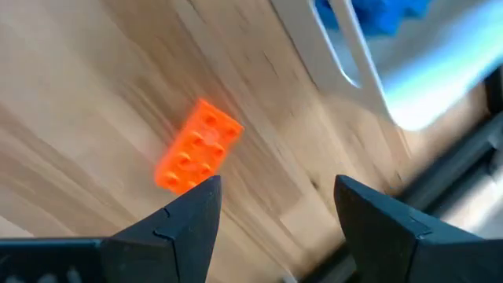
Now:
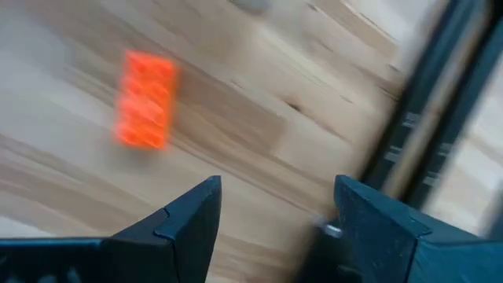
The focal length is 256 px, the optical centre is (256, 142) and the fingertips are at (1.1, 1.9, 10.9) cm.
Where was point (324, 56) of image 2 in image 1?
[356, 149]
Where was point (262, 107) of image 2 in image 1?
[290, 177]
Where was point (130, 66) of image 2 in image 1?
[199, 112]
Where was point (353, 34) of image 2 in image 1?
[384, 137]
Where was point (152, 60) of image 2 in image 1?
[221, 114]
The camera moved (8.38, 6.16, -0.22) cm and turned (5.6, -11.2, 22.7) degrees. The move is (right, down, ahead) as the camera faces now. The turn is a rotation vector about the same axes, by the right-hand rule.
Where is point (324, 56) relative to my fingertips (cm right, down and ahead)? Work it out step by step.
In image 1: (356, 149)
Lens distortion: small
With the camera's turn undone = (356, 149) rotated by (-5.6, 11.2, -22.7) degrees = (417, 122)
Parallax in x = 417 - 324 = 93 px
Pixels from centre = 417 - 256 = 161 px
Depth = (focal length × move right - pixels from centre × move ahead) / parallax = (256 × 8.38 - 161 × (-0.22)) / 93 = (2145.28 - (-35.42)) / 93 = 2180.7 / 93 = 23.4 cm
Right of the camera = (x - centre x) × depth / focal length = (324 - 256) × 23.4 / 256 = 6.2 cm
Down from the camera = (y - centre y) × depth / focal length = (56 - 142) × 23.4 / 256 = -7.9 cm
Offset = (right, down, depth) - fingertips = (6.2, -7.9, 23.4) - (1.1, 1.9, 10.9) = (5.1, -9.8, 12.5) cm
Between the fingers? no
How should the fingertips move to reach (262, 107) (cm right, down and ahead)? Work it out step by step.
In image 1: (290, 177)
Lens distortion: small
With the camera's turn undone = (290, 177) rotated by (-5.6, 11.2, -22.7) degrees = (360, 178)
Parallax in x = 360 - 262 = 98 px
Pixels from centre = 360 - 256 = 104 px
Depth = (focal length × move right - pixels from centre × move ahead) / parallax = (256 × 8.38 - 104 × (-0.22)) / 98 = (2145.28 - (-22.88)) / 98 = 2168.16 / 98 = 22.1 cm
Right of the camera = (x - centre x) × depth / focal length = (262 - 256) × 22.1 / 256 = 0.5 cm
Down from the camera = (y - centre y) × depth / focal length = (107 - 142) × 22.1 / 256 = -3.0 cm
Offset = (right, down, depth) - fingertips = (0.5, -3.0, 22.1) - (1.1, 1.9, 10.9) = (-0.6, -4.9, 11.2) cm
Between the fingers? no
